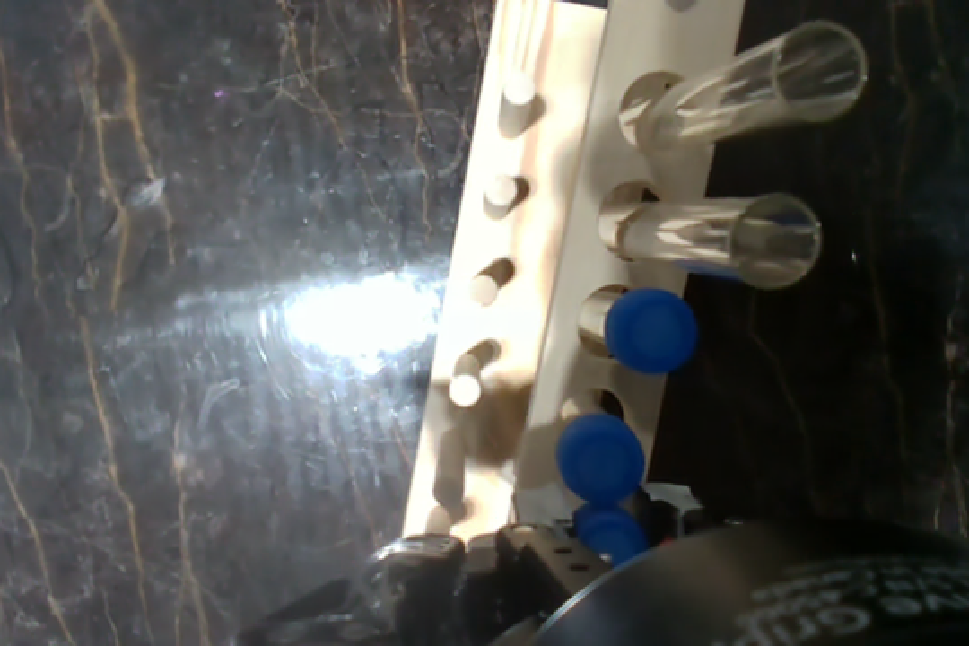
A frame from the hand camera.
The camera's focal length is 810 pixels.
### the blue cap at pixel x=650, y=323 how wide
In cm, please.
Approx. 2.1 cm

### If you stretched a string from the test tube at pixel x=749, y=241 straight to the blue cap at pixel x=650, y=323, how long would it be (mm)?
Approx. 52 mm

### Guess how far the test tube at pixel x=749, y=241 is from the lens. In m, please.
Approx. 0.145 m

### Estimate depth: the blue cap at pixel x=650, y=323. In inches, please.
Approx. 7.6 in

